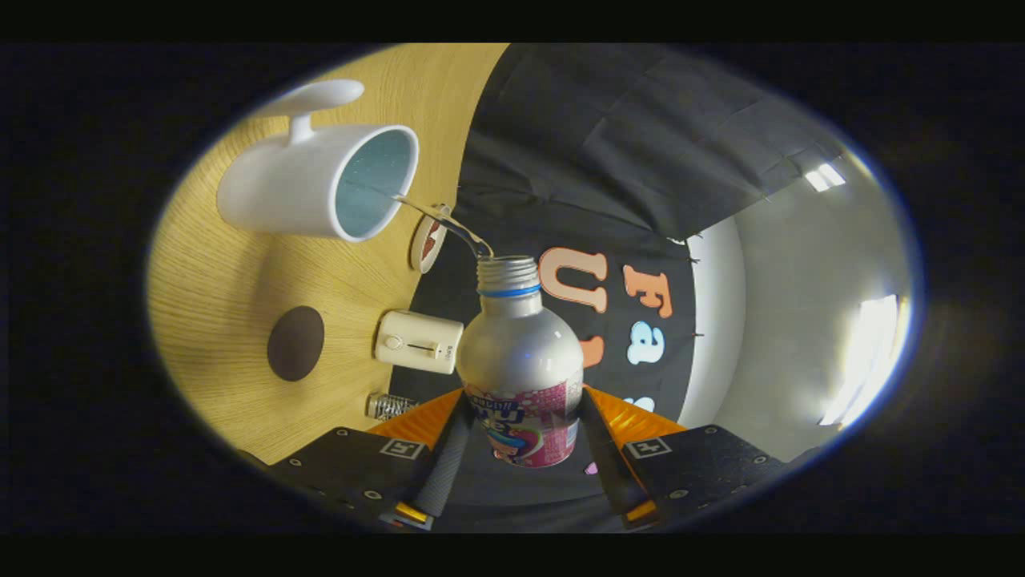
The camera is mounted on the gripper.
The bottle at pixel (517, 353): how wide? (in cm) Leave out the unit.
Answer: 5.9
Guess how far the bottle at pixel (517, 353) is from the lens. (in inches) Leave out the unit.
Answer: 4.1
